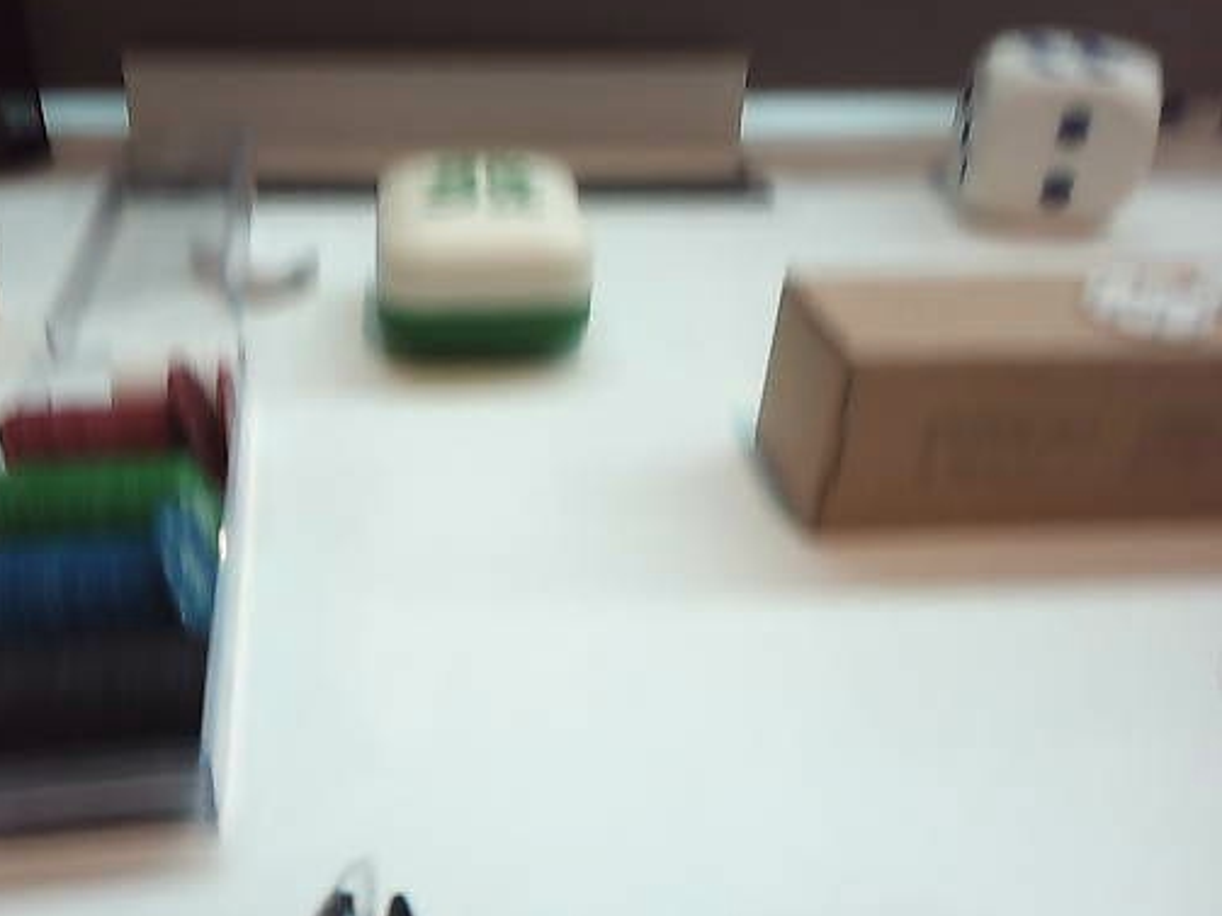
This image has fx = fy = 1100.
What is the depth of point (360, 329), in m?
0.475
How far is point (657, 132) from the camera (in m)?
0.670
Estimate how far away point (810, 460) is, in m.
0.348
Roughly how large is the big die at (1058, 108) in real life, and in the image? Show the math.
Actual size ≈ 10.2 cm
Edge pixels: (1047, 215), (1066, 32)
Apparent size = √((1066 - 1047)² + (215 - 32)²) = 184 px
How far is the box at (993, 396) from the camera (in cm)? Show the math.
Actual size ≈ 7.8 cm
Edge pixels: (993, 278), (993, 521)
Apparent size = 521 - 278 = 243 px
Depth = focal length × actual size / apparent size = 1100 × 7.8 / 243 = 35.3 cm
